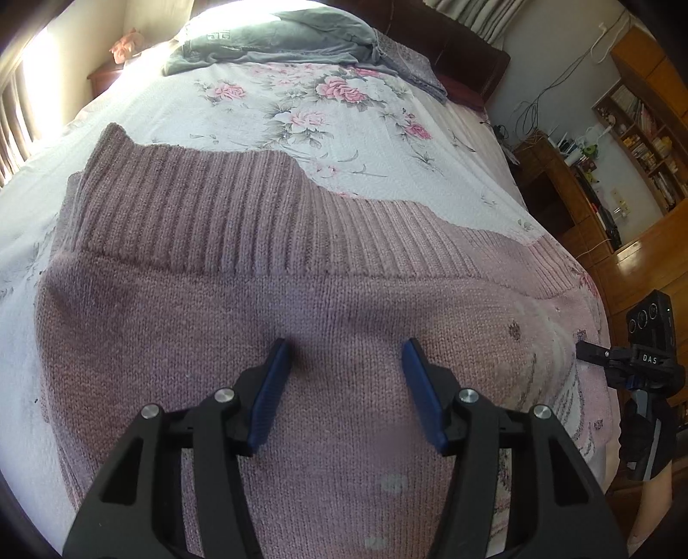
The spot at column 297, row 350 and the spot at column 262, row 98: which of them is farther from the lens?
The spot at column 262, row 98.
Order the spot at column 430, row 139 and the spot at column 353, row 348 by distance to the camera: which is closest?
The spot at column 353, row 348.
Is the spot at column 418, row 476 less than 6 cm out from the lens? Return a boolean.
False
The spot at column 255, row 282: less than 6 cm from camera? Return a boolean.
False
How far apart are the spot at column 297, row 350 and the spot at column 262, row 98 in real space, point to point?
65.4 cm.
